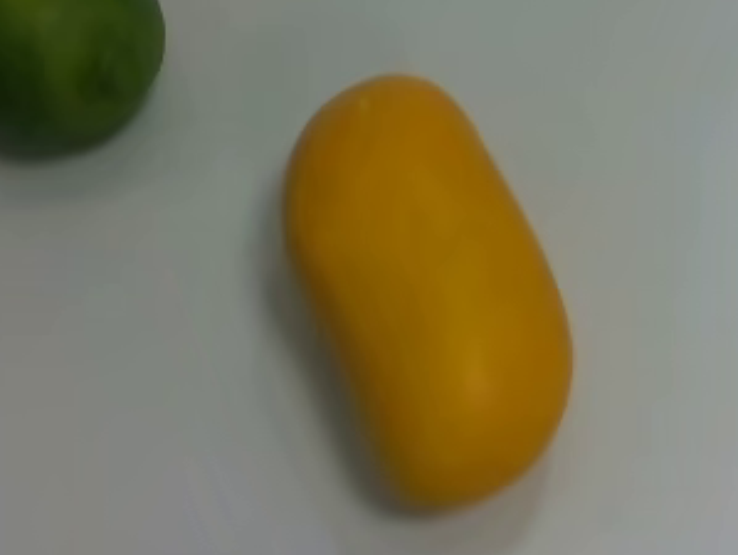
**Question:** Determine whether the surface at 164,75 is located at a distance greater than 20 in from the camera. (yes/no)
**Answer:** no

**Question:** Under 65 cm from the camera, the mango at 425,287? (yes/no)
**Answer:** yes

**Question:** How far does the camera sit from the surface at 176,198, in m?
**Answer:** Approximately 0.352 m.

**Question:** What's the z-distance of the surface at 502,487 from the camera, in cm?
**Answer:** About 29.3 cm.

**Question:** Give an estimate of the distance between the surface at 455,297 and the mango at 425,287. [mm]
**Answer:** I get 6 mm.

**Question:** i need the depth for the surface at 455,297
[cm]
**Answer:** 28.7 cm from the camera.

